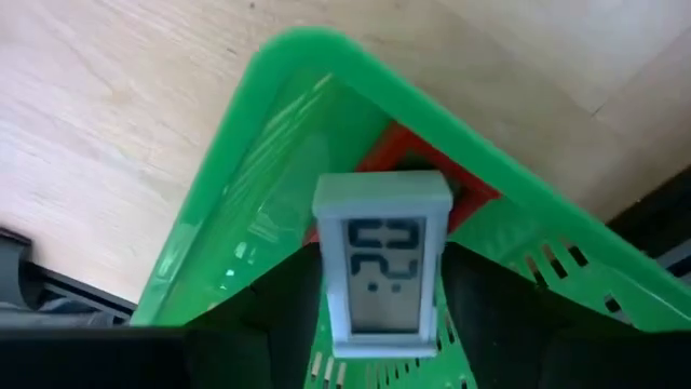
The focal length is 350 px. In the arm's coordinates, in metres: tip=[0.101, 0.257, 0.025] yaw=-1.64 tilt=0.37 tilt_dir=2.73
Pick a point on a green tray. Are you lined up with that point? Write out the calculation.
Green tray: pixel (271, 162)
Going straight down, the gripper lands at: (381, 254)
Offset right in the picture ≈ -0.042 m
Offset up in the picture ≈ 0.011 m
Picture right, in the arm's axes = (cos(yaw), sin(yaw)) = (cos(-1.64), sin(-1.64)) = (-0.069, -0.998)
Picture up, in the arm's axes = (-sin(yaw), cos(yaw)) = (0.998, -0.069)
Move = offset right × picture right + offset up × picture up = -0.042 × (-0.069, -0.998) + 0.011 × (0.998, -0.069) = (0.014, 0.041) m
Target = tip + move = (0.101, 0.257) + (0.014, 0.041) = (0.115, 0.298) m
Length of the move = √(0.014² + 0.041²) = 0.043 m
Lined up (within 0.02 m)? 0.043 ≥ 0.02, so no
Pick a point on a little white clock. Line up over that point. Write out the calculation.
Little white clock: pixel (380, 265)
Going straight down, the gripper lands at: (381, 254)
Offset right in the picture ≈ 0.001 m
Offset up in the picture ≈ 0.005 m (measured parallel to the ground, though from here the point appears below the landing spot)
Picture right, in the arm's axes = (cos(yaw), sin(yaw)) = (cos(-1.64), sin(-1.64)) = (-0.069, -0.998)
Picture up, in the arm's axes = (-sin(yaw), cos(yaw)) = (0.998, -0.069)
Move = offset right × picture right + offset up × picture up = 0.001 × (-0.069, -0.998) + 0.005 × (0.998, -0.069) = (0.005, -0.001) m
Target = tip + move = (0.101, 0.257) + (0.005, -0.001) = (0.106, 0.256) m
Length of the move = √(0.005² + (-0.001)²) = 0.005 m
Lined up to begin with (within 0.02 m)? 0.005 < 0.02, so yes
